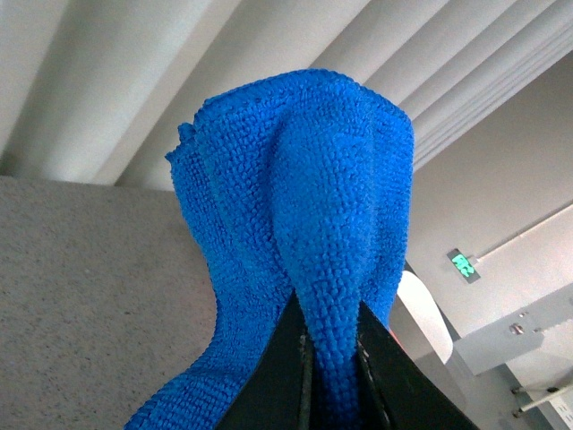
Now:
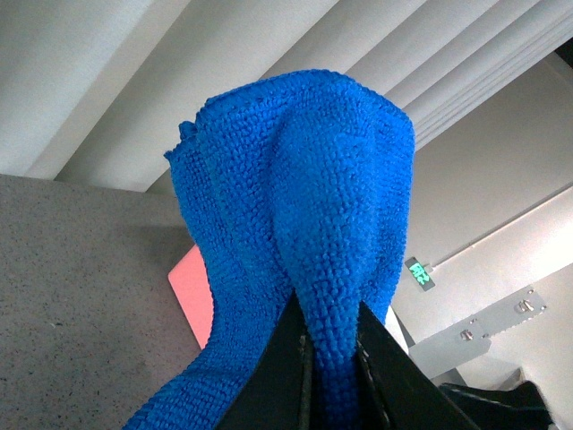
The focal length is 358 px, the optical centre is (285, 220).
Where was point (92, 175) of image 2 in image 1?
[147, 178]
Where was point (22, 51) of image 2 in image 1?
[90, 74]
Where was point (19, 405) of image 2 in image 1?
[102, 380]
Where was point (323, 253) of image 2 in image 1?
moved
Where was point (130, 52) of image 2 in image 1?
[179, 66]
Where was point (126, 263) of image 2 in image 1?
[180, 259]
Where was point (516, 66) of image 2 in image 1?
[562, 45]
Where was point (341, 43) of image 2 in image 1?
[374, 40]
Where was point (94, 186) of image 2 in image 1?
[148, 189]
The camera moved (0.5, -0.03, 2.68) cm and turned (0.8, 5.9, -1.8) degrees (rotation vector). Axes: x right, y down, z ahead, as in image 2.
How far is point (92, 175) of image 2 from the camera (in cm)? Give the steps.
In image 1: (147, 178)
Lens distortion: small
Corrected for the turn = (147, 178) rotated by (-0.8, -5.9, 1.8) degrees = (104, 176)
Shift in x = 104 − 92 = 12 px
Pixels from centre = 104 − 285 = -181 px
Depth = (focal length × move right − pixels from centre × move ahead) ÷ shift = (358 × 0.5 − (-181) × 2.68) ÷ 12 = (179 − (-485.08)) ÷ 12 = 664.08 ÷ 12 = 55.3 cm
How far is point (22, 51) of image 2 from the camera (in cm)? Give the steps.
In image 1: (90, 74)
Lens distortion: small
Corrected for the turn = (90, 74) rotated by (-0.8, -5.9, 1.8) degrees = (46, 64)
Shift in x = 46 − 22 = 24 px
Pixels from centre = 46 − 285 = -239 px
Depth = (focal length × move right − pixels from centre × move ahead) ÷ shift = (358 × 0.5 − (-239) × 2.68) ÷ 24 = (179 − (-640.52)) ÷ 24 = 819.52 ÷ 24 = 34.1 cm
